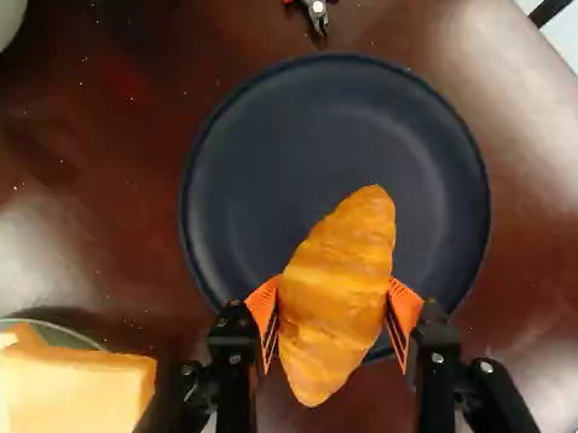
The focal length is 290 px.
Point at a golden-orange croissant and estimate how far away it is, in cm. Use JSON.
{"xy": [336, 292], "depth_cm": 15.2}
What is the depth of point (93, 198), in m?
0.25
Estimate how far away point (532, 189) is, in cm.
25.1
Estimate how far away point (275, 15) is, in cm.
23.7
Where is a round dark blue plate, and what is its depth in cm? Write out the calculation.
Location: (282, 145)
Opposite edges: (181, 182), (486, 182)
Size in pixels = 486 - 181 = 305 px
True size ~ 24.9 cm
Depth = focal length * true size / size in pixels = 290 * 24.9 / 305 = 23.7 cm
